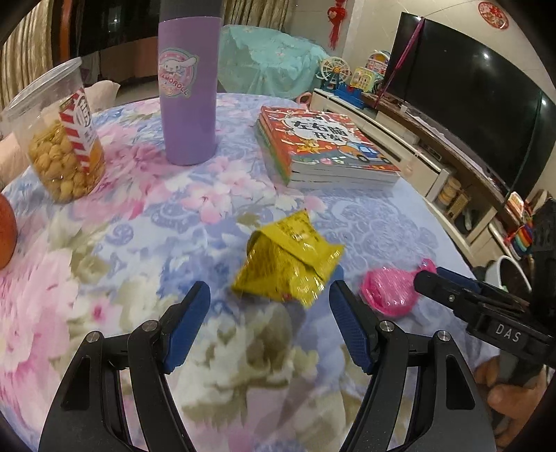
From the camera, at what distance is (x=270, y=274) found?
120 mm

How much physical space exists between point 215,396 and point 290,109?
1.200ft

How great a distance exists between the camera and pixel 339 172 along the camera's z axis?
0.708ft

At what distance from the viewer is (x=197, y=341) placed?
0.110 metres

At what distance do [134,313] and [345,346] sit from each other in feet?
0.455

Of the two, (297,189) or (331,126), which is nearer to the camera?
(297,189)

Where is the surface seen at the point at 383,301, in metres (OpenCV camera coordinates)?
(0.083, 0.052, 0.132)

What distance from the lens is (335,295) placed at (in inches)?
4.10

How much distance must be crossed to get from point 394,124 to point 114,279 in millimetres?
1426

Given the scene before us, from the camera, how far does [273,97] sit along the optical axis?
1.375ft

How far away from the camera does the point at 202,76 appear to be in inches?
6.09

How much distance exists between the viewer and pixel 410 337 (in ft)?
0.219

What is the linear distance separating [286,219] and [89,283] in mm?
155

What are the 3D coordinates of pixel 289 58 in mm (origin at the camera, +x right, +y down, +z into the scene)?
(173, -1359, 1312)

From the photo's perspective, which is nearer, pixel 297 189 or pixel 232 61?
pixel 297 189

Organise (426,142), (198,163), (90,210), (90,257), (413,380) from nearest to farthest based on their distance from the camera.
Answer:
1. (413,380)
2. (90,257)
3. (90,210)
4. (198,163)
5. (426,142)

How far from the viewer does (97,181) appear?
0.612 feet
